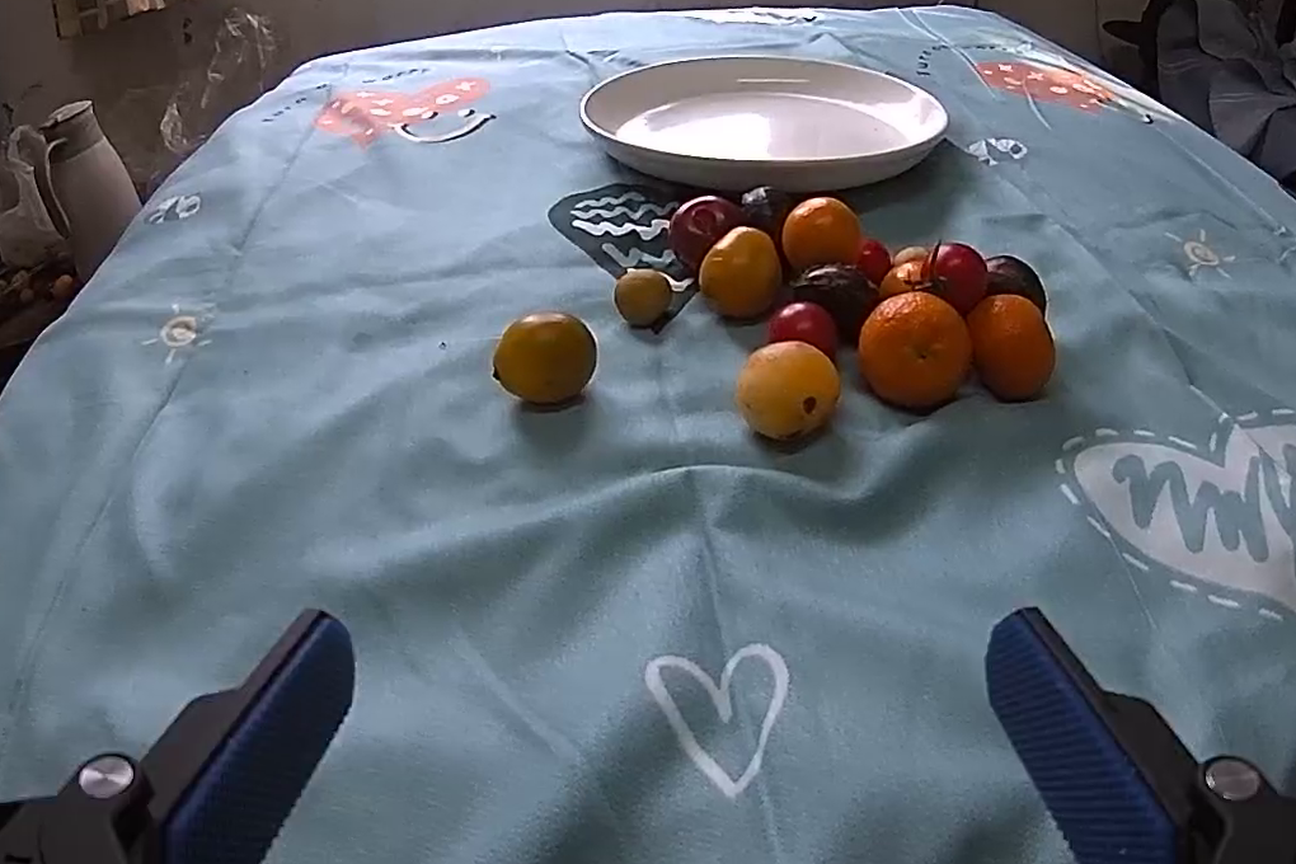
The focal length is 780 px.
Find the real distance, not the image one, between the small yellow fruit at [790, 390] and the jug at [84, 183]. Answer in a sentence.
Between the small yellow fruit at [790, 390] and the jug at [84, 183], the distance is 105.3 centimetres.
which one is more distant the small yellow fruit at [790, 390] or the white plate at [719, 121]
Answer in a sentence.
When the small yellow fruit at [790, 390] and the white plate at [719, 121] are compared by camera distance, the farther is the white plate.
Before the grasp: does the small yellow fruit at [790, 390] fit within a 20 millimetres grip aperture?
no
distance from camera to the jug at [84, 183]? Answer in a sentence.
From the lens, the jug at [84, 183] is about 83.2 centimetres away.
